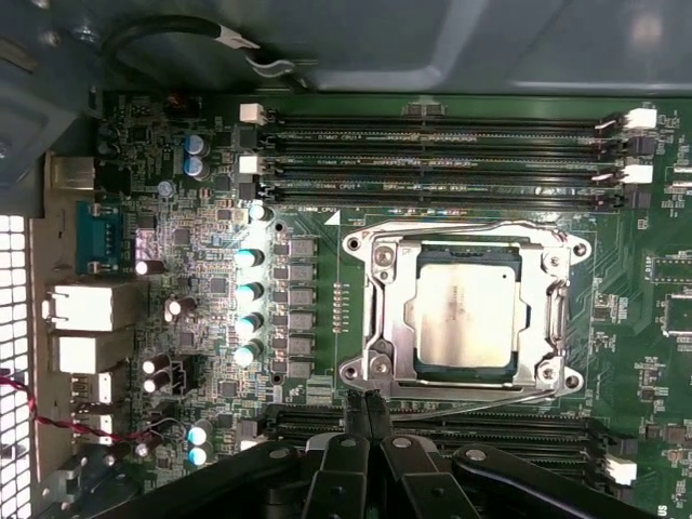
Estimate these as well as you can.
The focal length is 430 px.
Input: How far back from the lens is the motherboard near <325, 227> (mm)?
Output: Estimated at 185 millimeters.
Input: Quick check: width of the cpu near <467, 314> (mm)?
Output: 41 millimeters or so.
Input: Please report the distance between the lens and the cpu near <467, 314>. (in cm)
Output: Approximately 17.6 centimeters.
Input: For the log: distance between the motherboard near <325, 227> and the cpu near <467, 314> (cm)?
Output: They're about 6.9 centimeters apart.
